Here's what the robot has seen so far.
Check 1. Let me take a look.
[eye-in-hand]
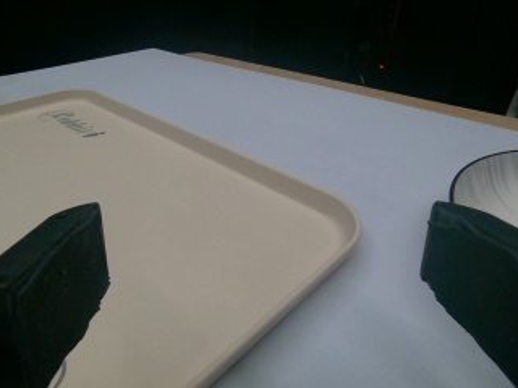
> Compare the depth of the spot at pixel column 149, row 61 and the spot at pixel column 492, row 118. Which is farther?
The spot at pixel column 149, row 61, I'd say.
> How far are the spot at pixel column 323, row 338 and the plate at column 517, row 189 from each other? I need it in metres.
Straight line: 0.16 m.
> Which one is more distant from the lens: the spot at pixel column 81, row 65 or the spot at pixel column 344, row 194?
Probably the spot at pixel column 81, row 65.
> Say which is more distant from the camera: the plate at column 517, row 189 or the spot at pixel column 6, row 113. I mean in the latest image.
The spot at pixel column 6, row 113, by depth.
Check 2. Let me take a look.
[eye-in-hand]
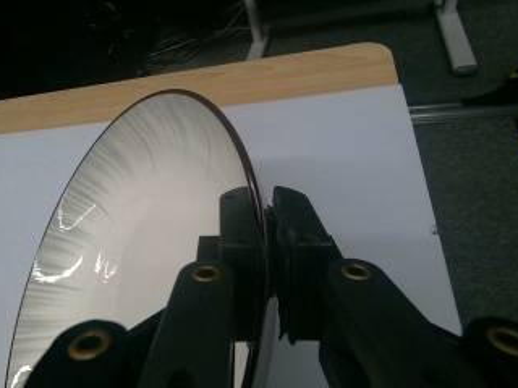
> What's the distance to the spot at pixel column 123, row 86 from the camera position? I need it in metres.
0.39 m or so.
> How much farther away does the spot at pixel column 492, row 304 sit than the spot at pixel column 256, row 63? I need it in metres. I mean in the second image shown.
About 0.42 m.
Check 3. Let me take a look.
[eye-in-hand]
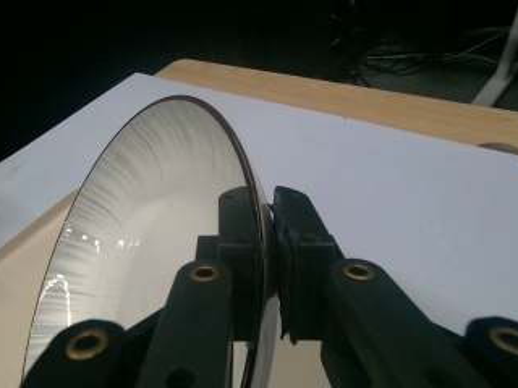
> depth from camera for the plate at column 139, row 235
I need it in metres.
The plate at column 139, row 235 sits about 0.20 m away.
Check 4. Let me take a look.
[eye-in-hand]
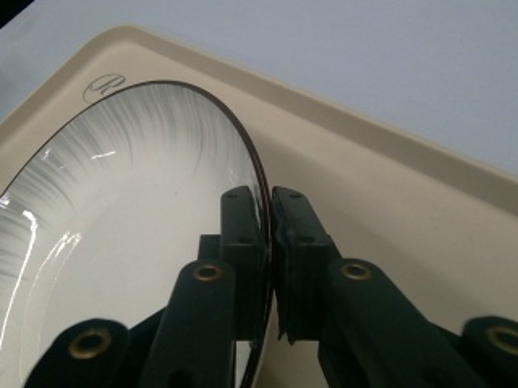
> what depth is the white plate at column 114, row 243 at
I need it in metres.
0.18 m from the camera.
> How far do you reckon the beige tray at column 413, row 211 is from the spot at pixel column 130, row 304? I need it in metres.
roughly 0.13 m
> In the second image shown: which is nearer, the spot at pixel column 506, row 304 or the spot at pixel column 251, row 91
The spot at pixel column 251, row 91 is the nearer one.
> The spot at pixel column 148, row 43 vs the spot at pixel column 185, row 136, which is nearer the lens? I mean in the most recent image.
Should be the spot at pixel column 185, row 136.
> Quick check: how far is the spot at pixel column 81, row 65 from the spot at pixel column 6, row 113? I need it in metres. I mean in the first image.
0.22 m
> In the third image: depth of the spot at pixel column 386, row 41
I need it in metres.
Its depth is about 1.89 m.
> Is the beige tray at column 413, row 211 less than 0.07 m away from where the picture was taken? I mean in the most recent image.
No
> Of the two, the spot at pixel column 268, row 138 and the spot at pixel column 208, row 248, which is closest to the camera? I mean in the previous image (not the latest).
The nearer one is the spot at pixel column 208, row 248.
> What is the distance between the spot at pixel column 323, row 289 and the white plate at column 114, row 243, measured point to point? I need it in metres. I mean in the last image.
Somewhere around 0.14 m.
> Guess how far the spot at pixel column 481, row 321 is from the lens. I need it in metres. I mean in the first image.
The spot at pixel column 481, row 321 sits about 0.08 m away.
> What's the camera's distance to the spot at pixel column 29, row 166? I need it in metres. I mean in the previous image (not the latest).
It's roughly 0.46 m from the lens.
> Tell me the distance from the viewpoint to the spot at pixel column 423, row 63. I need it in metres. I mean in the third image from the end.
About 1.27 m from the camera.
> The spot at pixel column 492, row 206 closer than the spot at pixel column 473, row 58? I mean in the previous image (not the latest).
Yes
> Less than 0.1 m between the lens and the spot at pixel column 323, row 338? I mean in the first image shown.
No
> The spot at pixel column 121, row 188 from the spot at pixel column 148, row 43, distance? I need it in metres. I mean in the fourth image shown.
I get 0.13 m.
